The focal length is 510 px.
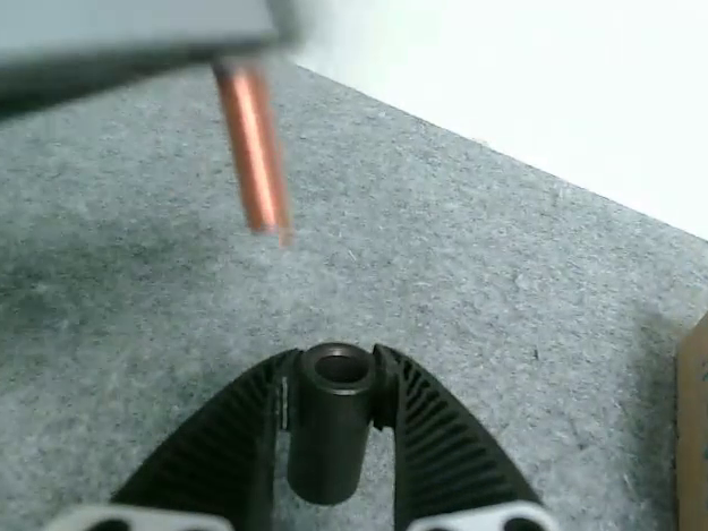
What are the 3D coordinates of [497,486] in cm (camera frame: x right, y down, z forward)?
(2.3, 3.5, 8.2)

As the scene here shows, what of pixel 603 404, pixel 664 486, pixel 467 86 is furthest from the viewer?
pixel 467 86

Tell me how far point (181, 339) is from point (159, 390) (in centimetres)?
2.9

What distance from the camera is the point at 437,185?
1.289 ft

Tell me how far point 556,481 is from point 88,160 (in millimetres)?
332

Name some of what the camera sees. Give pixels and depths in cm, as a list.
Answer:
- dark sleeve [326, 439]: 11.6 cm

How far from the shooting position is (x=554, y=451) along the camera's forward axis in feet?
0.750

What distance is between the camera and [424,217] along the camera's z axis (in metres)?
0.354

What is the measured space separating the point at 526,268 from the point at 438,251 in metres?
0.058

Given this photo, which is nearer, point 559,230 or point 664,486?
point 664,486

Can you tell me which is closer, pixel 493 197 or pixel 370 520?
pixel 370 520

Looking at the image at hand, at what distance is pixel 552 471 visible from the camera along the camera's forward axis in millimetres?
221

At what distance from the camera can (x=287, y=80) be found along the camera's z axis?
1.629 feet

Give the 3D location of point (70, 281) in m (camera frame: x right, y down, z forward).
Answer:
(-0.142, 0.008, 0.260)

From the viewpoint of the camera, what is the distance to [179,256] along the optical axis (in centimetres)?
28.6

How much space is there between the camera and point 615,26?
14.38 inches

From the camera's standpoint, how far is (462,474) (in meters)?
0.085

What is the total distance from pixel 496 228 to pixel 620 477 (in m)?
0.182
